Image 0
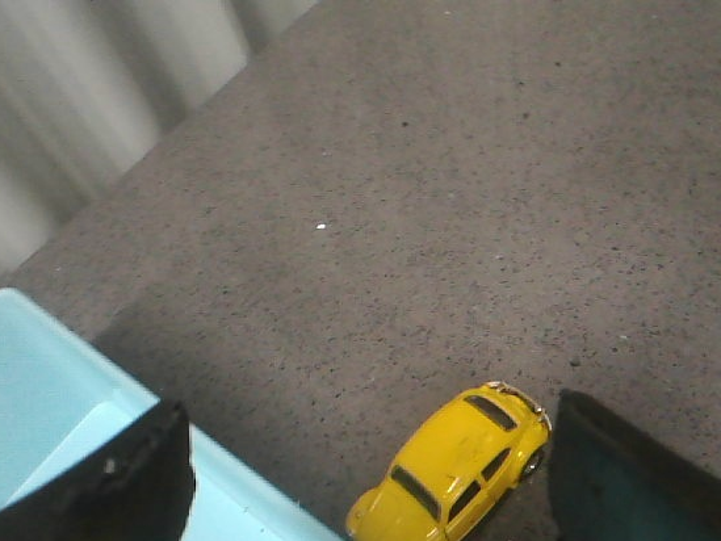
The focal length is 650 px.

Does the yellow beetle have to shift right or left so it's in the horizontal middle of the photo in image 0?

Left

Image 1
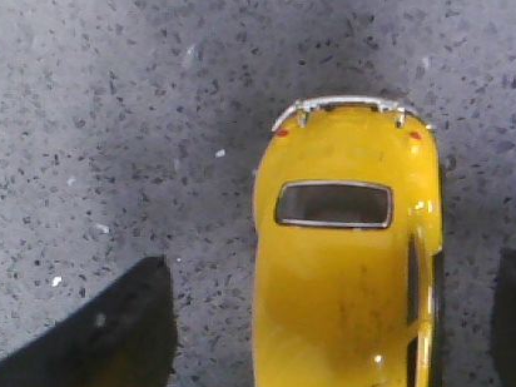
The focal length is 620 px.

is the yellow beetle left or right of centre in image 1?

Right

